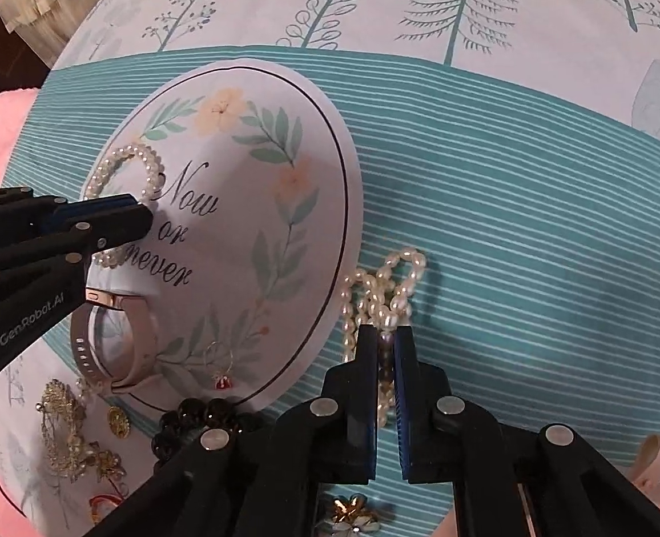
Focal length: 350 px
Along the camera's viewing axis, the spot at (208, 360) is 0.138 m out.
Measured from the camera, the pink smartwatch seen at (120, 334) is 0.154 m away.
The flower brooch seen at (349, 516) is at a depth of 0.113 m.
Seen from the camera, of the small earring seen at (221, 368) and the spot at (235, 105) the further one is the spot at (235, 105).
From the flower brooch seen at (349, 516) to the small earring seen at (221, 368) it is 0.079 m.
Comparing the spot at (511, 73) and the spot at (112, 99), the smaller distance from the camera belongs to the spot at (511, 73).
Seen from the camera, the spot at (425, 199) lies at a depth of 0.126 m.
